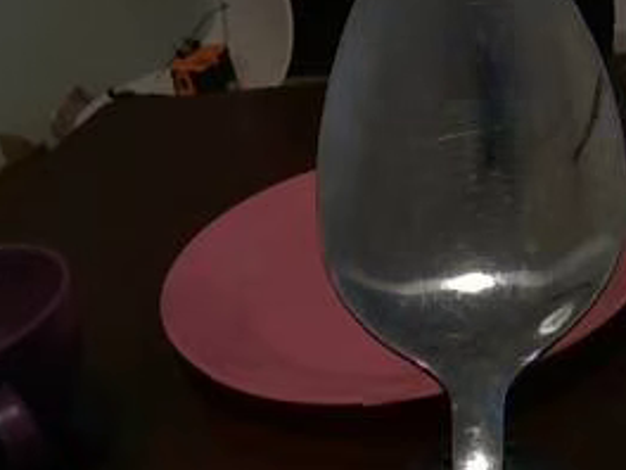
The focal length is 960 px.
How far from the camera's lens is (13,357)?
1.017 feet

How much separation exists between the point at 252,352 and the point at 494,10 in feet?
0.884

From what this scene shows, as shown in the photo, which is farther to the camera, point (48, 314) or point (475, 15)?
point (48, 314)

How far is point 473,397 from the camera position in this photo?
118mm

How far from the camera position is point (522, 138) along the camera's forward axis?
5.25 inches

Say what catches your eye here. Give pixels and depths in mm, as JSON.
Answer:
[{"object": "spoon", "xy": [475, 126], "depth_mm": 134}]

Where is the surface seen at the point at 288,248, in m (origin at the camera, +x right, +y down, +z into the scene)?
(-0.011, 0.007, 0.472)

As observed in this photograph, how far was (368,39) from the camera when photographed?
141mm

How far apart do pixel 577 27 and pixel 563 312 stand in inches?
1.61

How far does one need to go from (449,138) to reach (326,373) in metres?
0.247

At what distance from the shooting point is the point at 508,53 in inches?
5.33

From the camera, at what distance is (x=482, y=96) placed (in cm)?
13.5

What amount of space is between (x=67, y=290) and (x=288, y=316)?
11.7cm

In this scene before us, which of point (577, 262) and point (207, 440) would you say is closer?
point (577, 262)

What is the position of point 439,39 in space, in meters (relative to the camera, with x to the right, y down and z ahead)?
(0.018, -0.027, 0.137)

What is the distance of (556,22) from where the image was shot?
0.137 meters

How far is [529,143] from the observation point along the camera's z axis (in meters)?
0.133

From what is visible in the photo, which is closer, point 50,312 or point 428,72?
point 428,72
